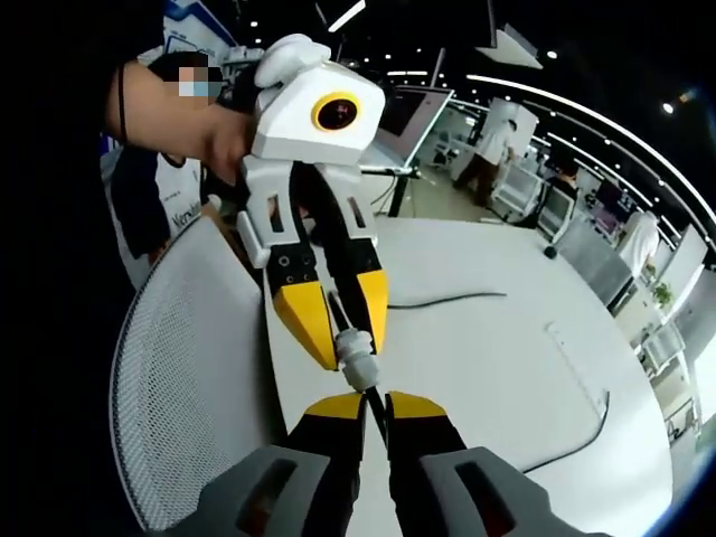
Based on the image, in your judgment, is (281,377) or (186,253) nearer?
(186,253)

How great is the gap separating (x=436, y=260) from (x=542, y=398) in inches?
15.13

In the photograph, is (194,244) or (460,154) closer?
(194,244)

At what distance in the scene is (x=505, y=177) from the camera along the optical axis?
2225 millimetres

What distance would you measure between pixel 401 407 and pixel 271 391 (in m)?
0.247

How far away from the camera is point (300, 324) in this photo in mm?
114

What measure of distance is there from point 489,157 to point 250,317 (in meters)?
3.539

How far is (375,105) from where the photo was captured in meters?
0.116

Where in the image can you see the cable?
(378, 423)

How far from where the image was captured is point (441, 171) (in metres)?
3.893

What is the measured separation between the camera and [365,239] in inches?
5.81

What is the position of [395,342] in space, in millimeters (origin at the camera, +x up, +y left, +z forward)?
(-98, -43, 350)

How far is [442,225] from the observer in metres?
0.687

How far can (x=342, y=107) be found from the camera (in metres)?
0.109

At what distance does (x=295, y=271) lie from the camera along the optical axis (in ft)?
0.387

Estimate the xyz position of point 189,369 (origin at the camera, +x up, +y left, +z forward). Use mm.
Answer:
(-91, 176, 173)

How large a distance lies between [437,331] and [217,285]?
343 millimetres
